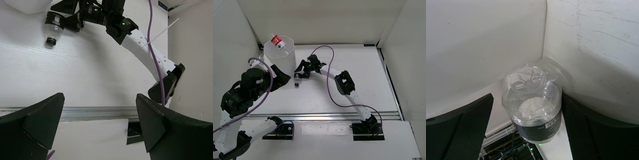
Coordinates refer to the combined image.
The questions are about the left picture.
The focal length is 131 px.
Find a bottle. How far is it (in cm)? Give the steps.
Pixel: (53, 25)
Edge pixels: (49, 45), (57, 13)
Size in pixels = sqrt((57 - 49)**2 + (45 - 13)**2) = 33 px
True size ~ 10.9 cm
Distance = focal length * true size / size in pixels = 131 * 10.9 / 33 = 43.3 cm
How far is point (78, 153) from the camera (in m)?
0.51
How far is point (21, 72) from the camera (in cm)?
42.3
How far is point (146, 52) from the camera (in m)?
0.40
